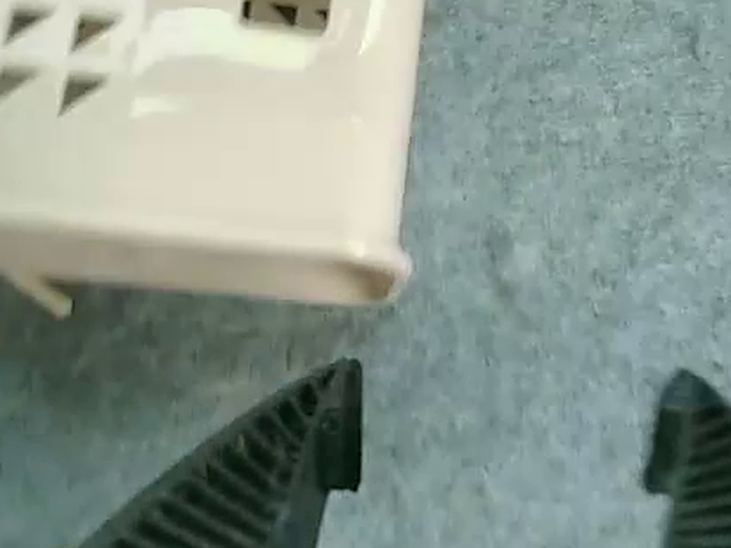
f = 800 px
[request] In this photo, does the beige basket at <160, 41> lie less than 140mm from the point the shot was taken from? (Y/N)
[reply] N
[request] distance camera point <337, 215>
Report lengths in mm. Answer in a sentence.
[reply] That's 189mm.
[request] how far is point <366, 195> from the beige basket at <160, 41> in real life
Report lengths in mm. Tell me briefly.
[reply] ~64mm
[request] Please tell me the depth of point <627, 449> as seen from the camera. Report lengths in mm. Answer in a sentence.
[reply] I'd estimate 244mm.
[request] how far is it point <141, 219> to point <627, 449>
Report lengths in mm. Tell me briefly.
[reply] approx 158mm
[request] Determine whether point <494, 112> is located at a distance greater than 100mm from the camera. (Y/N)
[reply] Y
